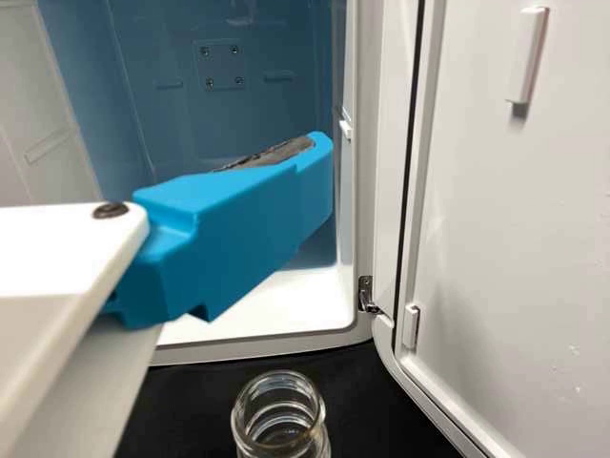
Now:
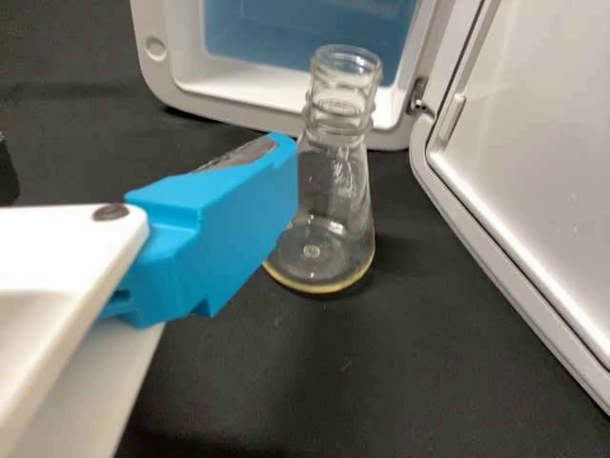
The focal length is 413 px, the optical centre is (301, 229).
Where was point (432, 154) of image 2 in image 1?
[403, 360]
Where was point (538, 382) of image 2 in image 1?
out of view
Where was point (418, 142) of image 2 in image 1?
[383, 343]
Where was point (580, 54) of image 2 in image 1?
[535, 292]
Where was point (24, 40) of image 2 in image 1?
out of view
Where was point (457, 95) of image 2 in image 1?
[408, 306]
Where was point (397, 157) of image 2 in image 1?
[366, 353]
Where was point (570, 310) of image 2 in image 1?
out of view
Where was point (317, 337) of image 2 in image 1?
out of view
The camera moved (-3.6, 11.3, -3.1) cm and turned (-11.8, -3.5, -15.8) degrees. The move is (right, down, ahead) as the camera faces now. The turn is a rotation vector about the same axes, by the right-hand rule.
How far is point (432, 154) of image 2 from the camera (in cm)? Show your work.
Same point in image 1: (403, 360)
Lens distortion: small
Without the rotation = (403, 360) rotated by (11.8, 3.5, 15.8) degrees = (397, 298)
Parallax in y = 298 − 154 = 144 px
Pixels from centre = 298 − 229 = 69 px
Depth = (focal length × move down − pixels from centre × move ahead) ÷ parallax = (413 × 11.3 − 69 × (-3.1)) ÷ 144 = (4666.9 − (-213.9)) ÷ 144 = 4880.8 ÷ 144 = 33.9 cm
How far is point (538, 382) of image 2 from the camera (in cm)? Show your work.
Same point in image 1: out of view, so can't triangulate
Depth by eye ≈ 24.4 cm
